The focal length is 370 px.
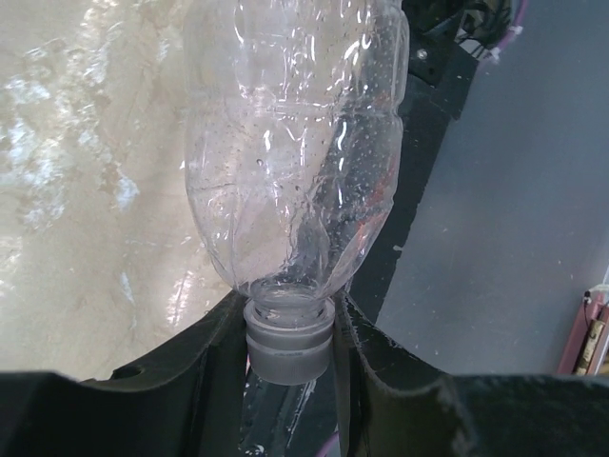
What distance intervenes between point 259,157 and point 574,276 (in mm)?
586

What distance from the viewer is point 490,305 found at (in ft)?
1.485

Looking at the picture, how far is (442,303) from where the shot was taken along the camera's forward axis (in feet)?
1.359

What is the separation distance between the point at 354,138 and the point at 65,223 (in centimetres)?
23.5

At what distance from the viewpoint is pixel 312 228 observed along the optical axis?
0.105 metres

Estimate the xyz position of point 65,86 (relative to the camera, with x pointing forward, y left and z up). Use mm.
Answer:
(238, 159, 94)

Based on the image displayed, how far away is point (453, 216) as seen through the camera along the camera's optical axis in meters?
0.400

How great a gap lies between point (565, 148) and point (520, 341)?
0.259 metres

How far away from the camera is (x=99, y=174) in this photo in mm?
255

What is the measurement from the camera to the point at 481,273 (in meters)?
0.435

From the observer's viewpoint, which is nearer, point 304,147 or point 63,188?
point 304,147

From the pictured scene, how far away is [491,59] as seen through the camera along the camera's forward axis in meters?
0.389

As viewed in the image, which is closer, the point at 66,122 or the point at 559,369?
the point at 66,122

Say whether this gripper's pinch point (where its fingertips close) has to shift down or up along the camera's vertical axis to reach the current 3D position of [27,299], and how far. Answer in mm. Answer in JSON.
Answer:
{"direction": "down", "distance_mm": 21}

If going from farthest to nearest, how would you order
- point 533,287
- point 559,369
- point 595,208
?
point 559,369 → point 595,208 → point 533,287

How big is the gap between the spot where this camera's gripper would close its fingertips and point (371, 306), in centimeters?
23.7

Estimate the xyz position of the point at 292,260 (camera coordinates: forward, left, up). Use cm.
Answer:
(10.8, 0.5, -0.8)

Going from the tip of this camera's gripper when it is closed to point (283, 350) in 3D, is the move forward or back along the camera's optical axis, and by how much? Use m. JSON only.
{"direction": "back", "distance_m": 0.034}

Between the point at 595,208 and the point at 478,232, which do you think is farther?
the point at 595,208

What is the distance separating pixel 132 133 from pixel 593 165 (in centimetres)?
56.3

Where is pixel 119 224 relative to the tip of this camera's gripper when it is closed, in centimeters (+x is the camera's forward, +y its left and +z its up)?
(11.7, 12.9, 3.0)

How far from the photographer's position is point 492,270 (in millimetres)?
444

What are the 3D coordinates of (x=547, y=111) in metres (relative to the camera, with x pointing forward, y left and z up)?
(0.440, -0.285, 0.144)

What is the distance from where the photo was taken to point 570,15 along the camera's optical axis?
0.431m

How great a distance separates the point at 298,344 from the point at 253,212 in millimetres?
43

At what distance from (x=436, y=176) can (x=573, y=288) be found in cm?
32.2

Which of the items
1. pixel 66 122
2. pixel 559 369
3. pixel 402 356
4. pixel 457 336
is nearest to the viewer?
pixel 402 356
